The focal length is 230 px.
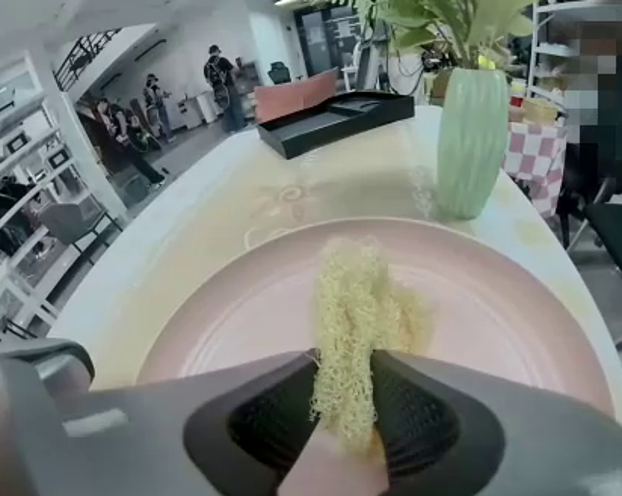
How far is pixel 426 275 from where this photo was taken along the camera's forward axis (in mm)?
140

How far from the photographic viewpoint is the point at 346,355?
97mm

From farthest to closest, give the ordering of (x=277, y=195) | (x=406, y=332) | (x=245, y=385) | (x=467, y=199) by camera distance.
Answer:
(x=277, y=195)
(x=467, y=199)
(x=406, y=332)
(x=245, y=385)

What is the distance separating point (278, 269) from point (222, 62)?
4876 mm

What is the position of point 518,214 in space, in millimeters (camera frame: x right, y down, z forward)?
(196, -31, 163)

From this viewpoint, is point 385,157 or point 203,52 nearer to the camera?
point 385,157

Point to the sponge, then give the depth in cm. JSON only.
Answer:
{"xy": [352, 308], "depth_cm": 10.5}

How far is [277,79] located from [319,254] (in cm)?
505.3

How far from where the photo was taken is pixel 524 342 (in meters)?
0.089

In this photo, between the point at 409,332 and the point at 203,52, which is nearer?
the point at 409,332

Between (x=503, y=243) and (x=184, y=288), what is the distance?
292 mm

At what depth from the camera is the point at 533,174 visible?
67.5 cm

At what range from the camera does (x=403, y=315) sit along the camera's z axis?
113 millimetres

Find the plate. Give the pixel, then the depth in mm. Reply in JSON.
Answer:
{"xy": [511, 311], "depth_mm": 101}

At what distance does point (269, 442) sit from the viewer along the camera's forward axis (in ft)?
0.224

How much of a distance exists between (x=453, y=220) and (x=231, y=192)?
30.1cm

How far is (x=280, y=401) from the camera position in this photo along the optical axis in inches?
2.92

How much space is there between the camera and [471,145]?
0.129 metres

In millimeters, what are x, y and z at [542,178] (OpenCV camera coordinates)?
(993, -298, 664)
